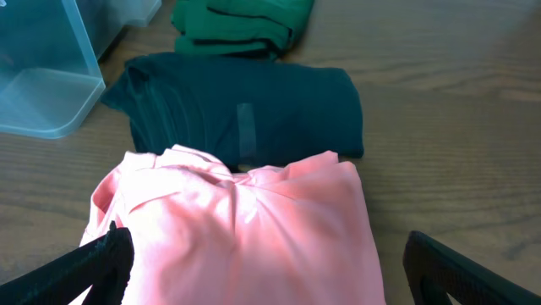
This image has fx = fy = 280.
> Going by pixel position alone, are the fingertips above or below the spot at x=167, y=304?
above
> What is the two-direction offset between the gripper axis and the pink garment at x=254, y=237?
left by 0.8 centimetres and down by 4.0 centimetres
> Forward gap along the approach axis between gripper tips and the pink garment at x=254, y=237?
5.2 centimetres
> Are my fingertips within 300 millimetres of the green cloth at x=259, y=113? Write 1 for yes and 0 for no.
1
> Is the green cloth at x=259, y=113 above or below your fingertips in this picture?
above
